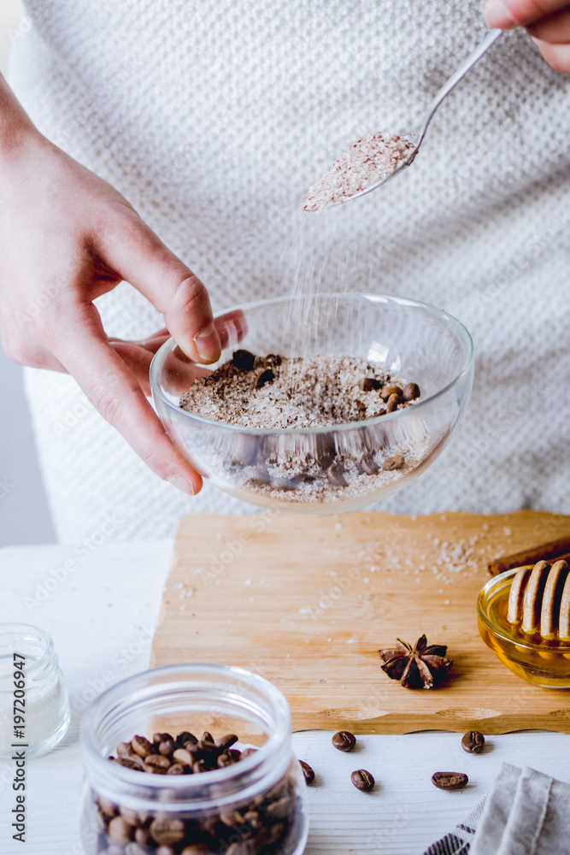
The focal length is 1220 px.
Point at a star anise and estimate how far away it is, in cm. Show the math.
Pixel: (416, 663)
Opposite edges: (382, 661), (451, 665)
Span in the image = √((451 − 382)² + (665 − 661)²) = 69 px
Actual span ≈ 3.1 cm
Distance = focal length × actual span ÷ span in the image = 1220 × 3.1 ÷ 69 = 54.8 cm
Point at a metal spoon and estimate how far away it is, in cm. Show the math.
Pixel: (429, 116)
Opposite edges: (333, 207), (499, 31)
Span in the image = √((499 − 333)² + (207 − 31)²) = 242 px
Actual span ≈ 10.1 cm
Distance = focal length × actual span ÷ span in the image = 1220 × 10.1 ÷ 242 = 50.9 cm
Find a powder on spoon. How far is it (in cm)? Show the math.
Pixel: (359, 169)
Opposite edges: (302, 207), (406, 139)
Span in the image = √((406 − 302)² + (207 − 139)²) = 124 px
Actual span ≈ 5.4 cm
Distance = focal length × actual span ÷ span in the image = 1220 × 5.4 ÷ 124 = 53.1 cm
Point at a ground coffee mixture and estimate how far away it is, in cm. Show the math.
Pixel: (296, 392)
Opposite edges: (180, 398), (418, 390)
Span in the image = √((418 − 180)² + (398 − 390)²) = 238 px
Actual span ≈ 10.7 cm
Distance = focal length × actual span ÷ span in the image = 1220 × 10.7 ÷ 238 = 54.8 cm
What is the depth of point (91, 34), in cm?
62.6
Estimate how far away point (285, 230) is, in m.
0.650
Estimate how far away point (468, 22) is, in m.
0.598
